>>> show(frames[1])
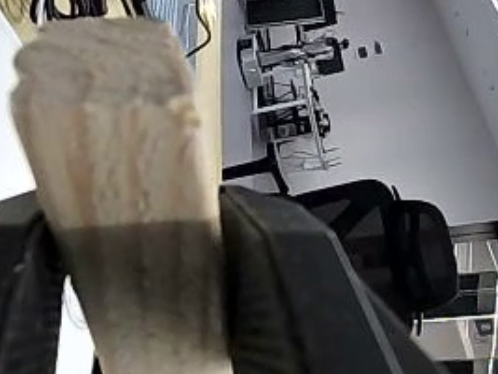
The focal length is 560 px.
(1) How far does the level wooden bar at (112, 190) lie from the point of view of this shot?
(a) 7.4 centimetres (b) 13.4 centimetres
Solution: (a) 7.4 centimetres
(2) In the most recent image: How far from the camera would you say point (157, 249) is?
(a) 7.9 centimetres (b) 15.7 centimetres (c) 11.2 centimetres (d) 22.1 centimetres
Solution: (a) 7.9 centimetres
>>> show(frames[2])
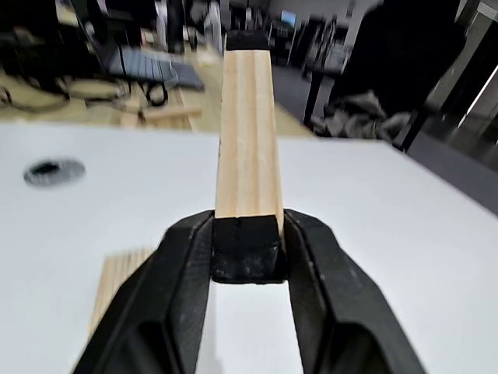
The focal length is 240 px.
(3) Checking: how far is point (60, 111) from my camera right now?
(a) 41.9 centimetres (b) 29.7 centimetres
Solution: (a) 41.9 centimetres
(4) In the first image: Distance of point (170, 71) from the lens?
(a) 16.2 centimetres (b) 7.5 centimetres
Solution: (b) 7.5 centimetres
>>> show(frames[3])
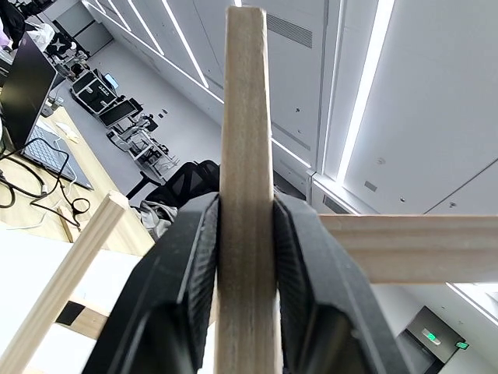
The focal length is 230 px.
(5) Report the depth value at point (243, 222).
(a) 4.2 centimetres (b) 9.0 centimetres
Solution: (b) 9.0 centimetres
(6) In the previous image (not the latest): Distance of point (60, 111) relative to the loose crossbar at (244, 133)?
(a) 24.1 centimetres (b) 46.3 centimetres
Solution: (b) 46.3 centimetres
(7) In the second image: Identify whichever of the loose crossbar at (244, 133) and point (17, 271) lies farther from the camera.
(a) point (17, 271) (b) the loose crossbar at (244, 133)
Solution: (a) point (17, 271)
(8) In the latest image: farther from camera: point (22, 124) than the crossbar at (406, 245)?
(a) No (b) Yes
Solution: (b) Yes
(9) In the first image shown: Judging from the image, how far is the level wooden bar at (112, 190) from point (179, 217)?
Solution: 1.0 centimetres
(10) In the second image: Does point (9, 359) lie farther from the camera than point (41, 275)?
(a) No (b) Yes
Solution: (a) No
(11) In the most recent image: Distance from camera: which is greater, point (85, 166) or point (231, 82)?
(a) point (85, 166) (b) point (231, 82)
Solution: (a) point (85, 166)
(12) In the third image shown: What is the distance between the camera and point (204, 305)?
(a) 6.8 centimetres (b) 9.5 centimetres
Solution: (a) 6.8 centimetres
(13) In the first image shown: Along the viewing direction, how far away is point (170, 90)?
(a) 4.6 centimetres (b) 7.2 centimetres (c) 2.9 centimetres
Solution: (b) 7.2 centimetres
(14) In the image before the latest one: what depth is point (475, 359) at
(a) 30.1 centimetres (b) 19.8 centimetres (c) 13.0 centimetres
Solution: (b) 19.8 centimetres
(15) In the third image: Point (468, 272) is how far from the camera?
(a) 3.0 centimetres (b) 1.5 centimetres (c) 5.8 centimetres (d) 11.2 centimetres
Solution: (d) 11.2 centimetres
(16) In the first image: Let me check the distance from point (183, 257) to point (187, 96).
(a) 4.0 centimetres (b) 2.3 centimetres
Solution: (b) 2.3 centimetres
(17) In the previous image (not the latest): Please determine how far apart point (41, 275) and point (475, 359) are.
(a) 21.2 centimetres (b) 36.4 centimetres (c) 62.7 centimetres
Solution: (b) 36.4 centimetres
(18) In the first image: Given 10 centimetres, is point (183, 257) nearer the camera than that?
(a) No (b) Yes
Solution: (b) Yes
